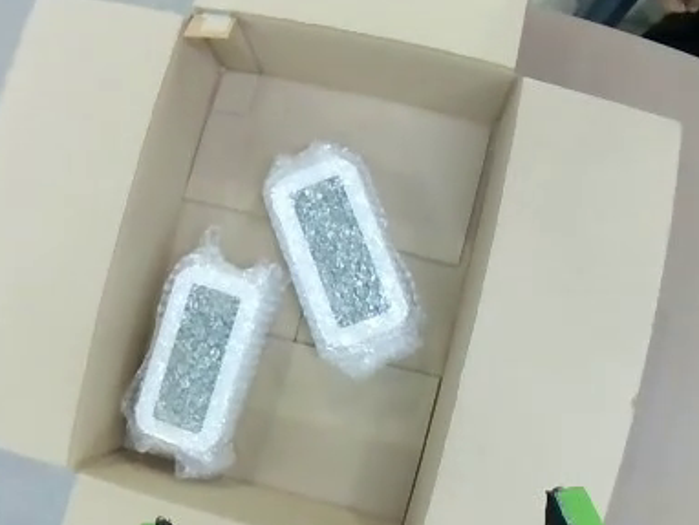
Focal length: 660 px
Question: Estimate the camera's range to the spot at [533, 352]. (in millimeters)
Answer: 419 mm

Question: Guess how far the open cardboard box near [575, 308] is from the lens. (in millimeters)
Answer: 420 mm

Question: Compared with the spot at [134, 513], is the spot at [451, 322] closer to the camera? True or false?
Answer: false

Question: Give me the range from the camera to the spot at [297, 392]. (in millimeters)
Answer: 528 mm

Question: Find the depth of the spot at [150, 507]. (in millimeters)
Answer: 432 mm

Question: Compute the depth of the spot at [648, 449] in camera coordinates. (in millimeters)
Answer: 509 mm

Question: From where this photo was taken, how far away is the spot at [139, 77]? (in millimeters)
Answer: 456 mm

